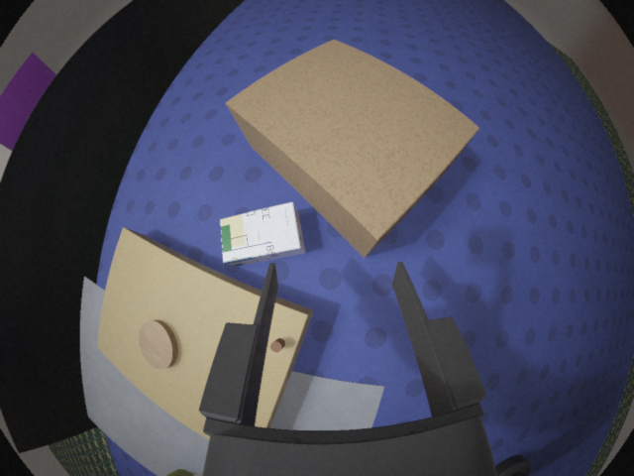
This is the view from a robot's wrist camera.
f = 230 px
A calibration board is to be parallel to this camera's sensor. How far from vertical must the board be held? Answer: 76°
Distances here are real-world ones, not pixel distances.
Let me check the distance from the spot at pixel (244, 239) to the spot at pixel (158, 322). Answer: 104 mm
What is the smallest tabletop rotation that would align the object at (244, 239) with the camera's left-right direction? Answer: 10°
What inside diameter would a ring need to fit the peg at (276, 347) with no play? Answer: 8 mm
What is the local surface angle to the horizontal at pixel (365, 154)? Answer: 0°
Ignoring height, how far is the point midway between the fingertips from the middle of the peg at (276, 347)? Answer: 61 mm
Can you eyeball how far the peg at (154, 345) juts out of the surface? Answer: 8 mm
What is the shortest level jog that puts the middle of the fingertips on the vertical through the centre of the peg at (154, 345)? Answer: 164 mm
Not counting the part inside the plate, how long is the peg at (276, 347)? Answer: 11 mm
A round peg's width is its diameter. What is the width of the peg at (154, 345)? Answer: 43 mm
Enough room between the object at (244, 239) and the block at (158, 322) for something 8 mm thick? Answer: yes
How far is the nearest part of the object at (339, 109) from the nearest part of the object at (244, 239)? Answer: 13 mm
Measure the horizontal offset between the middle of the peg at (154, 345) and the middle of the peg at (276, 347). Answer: 113 mm
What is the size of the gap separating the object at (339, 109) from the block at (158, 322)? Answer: 60 mm
